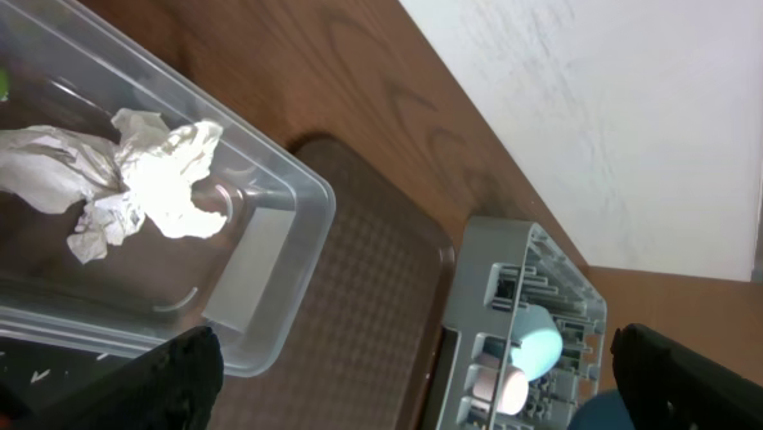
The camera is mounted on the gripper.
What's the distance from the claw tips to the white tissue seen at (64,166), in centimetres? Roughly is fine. ~23 centimeters
